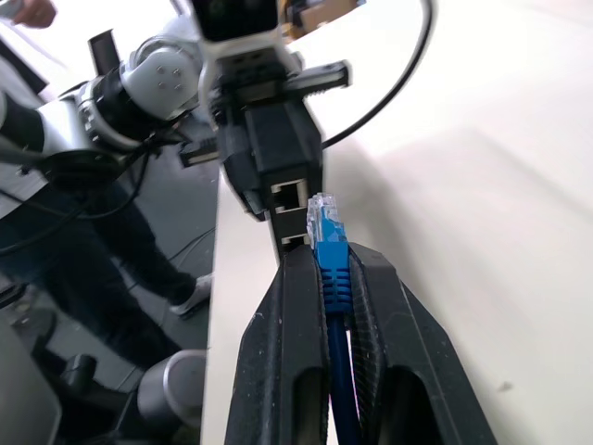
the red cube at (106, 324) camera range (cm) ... Not visible.
